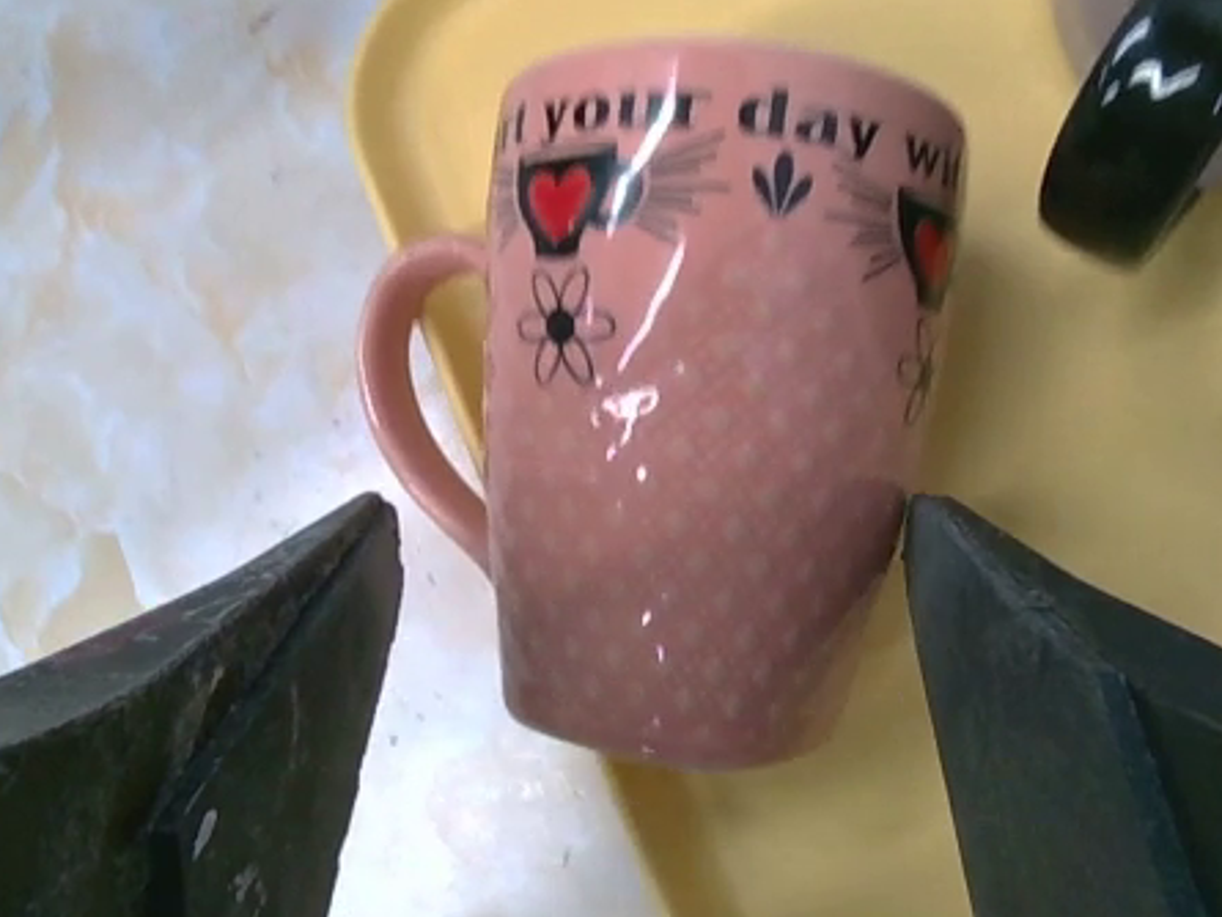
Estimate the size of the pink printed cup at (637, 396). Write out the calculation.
Physical span ≈ 8.8 cm
Edge pixels: (571, 741), (707, 40)
Span in the image = √((707 − 571)² + (741 − 40)²) = 714 px
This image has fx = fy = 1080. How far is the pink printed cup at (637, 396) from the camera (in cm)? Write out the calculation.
Distance = focal length × physical span / span in the image = 1080 × 8.8 / 714 = 13.3 cm
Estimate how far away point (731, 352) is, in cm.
12.9
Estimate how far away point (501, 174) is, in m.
0.143
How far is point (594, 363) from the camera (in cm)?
13.2
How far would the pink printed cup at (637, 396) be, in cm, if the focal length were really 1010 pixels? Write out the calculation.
Distance = focal length × physical span / span in the image = 1010 × 8.8 / 714 = 12.4 cm
